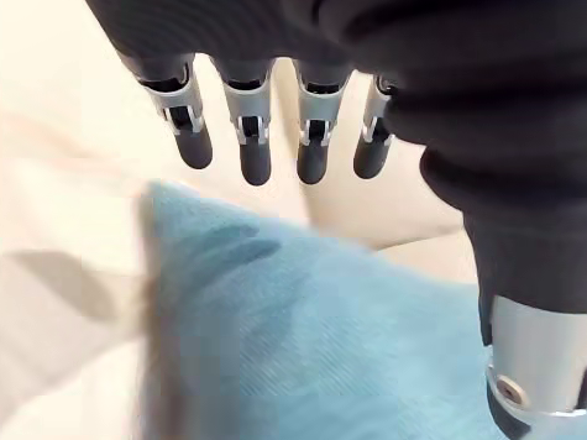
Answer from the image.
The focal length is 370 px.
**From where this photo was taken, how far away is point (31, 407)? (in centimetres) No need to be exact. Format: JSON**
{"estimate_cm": 14}

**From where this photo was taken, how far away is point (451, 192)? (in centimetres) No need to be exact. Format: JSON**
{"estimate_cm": 6}

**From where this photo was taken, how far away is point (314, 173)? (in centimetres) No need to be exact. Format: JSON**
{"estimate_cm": 18}

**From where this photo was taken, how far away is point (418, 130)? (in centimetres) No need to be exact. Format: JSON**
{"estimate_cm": 6}

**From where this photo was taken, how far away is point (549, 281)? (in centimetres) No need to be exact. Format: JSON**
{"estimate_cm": 6}

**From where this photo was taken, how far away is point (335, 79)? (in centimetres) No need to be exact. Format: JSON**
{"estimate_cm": 13}

